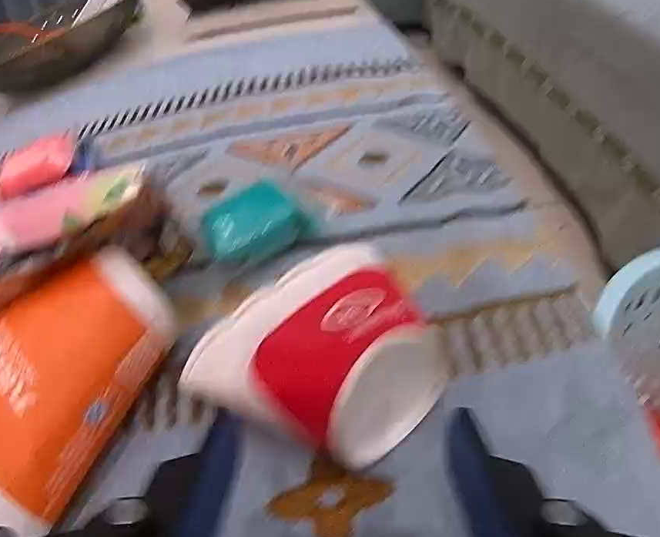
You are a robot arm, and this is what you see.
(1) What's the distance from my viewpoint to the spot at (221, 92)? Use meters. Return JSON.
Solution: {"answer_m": 0.380}
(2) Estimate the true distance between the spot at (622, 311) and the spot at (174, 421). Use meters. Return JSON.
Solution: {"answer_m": 0.293}
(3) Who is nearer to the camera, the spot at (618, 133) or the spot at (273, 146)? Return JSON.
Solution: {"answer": "spot at (273, 146)"}
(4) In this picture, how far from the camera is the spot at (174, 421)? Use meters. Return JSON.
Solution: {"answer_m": 0.180}
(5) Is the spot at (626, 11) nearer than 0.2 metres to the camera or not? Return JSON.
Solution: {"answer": false}
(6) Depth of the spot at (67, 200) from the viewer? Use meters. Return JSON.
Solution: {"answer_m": 0.215}
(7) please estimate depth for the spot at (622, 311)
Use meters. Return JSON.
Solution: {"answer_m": 0.289}
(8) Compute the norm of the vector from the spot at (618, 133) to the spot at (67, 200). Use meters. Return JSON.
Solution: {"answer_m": 0.696}
